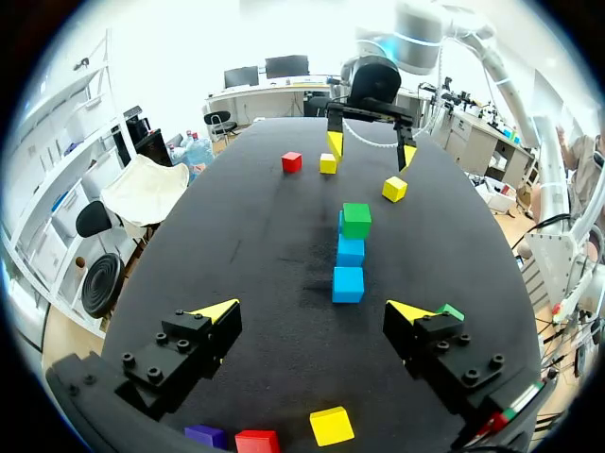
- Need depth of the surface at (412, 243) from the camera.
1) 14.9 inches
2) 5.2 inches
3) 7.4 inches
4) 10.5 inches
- 4)
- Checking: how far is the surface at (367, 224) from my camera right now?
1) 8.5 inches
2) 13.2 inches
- 1)
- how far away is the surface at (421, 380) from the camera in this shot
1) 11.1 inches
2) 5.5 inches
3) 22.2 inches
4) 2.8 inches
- 2)
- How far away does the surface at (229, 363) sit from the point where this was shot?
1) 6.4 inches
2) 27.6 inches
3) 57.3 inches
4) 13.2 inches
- 1)
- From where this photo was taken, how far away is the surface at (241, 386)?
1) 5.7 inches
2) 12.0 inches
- 1)
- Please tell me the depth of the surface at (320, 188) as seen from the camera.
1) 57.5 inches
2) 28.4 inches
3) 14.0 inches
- 3)
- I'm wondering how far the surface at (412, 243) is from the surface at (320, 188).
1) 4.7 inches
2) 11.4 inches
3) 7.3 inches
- 3)
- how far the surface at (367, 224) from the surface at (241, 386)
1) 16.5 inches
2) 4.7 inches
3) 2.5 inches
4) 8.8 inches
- 4)
